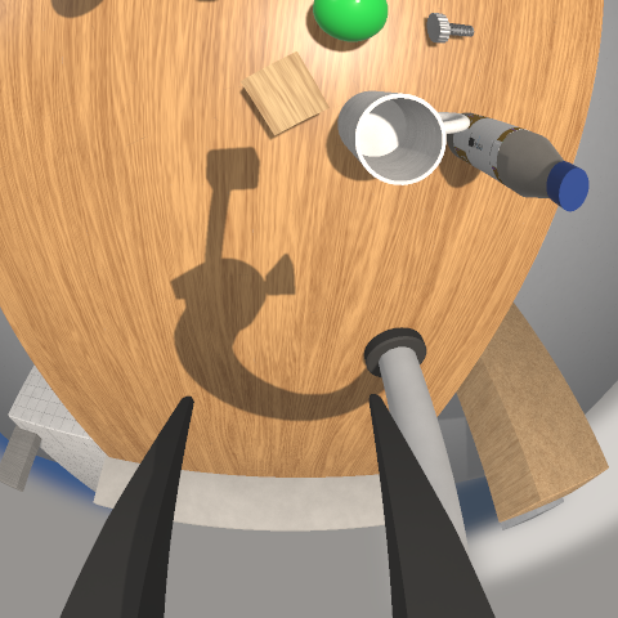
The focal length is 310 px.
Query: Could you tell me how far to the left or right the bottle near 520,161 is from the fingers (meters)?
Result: Laterally, the bottle near 520,161 lies away from the gripper tips by 0.155 meters to the right.
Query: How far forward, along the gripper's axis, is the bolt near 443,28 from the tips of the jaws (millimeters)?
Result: For the fingertips to be even with the bolt near 443,28, the arm must advance 201 millimeters.
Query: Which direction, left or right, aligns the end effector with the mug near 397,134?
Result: For alignment with the mug near 397,134, the direction of travel is right.
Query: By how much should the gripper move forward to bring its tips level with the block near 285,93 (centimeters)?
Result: Along the gripper's pointing direction, the block near 285,93 lies ahead of the fingertips by 18.9 centimeters.
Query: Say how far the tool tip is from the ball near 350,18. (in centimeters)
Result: Measured at the fingertips, my distance to the ball near 350,18 is 23.7 centimeters.
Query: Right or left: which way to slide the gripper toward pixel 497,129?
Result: From the hand's current position, pixel 497,129 is to the right.
